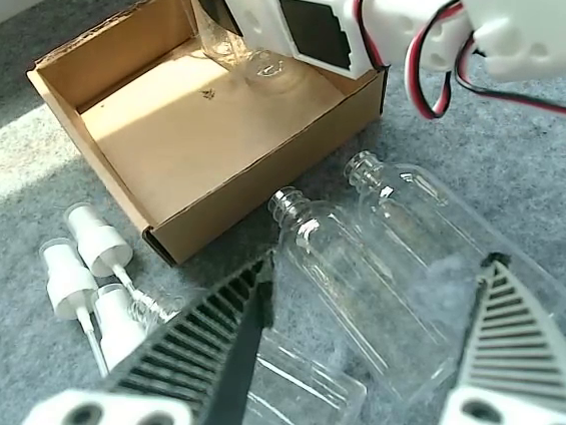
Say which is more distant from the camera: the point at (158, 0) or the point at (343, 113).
the point at (158, 0)
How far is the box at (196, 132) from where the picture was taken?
approx. 28.3 cm
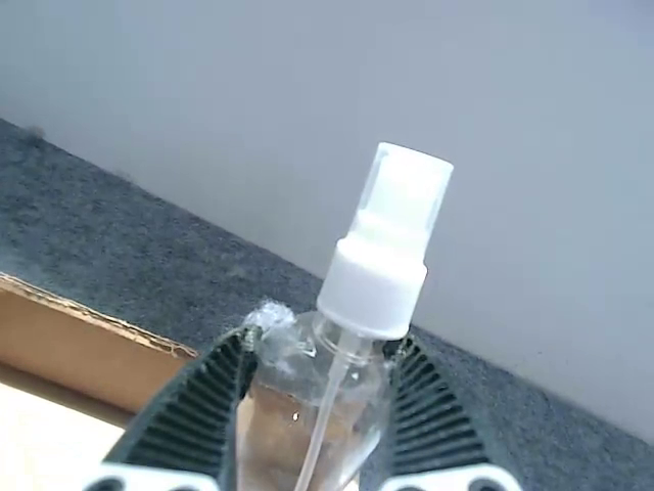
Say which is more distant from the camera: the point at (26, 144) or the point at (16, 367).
the point at (26, 144)
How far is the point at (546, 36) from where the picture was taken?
approx. 21.2 cm
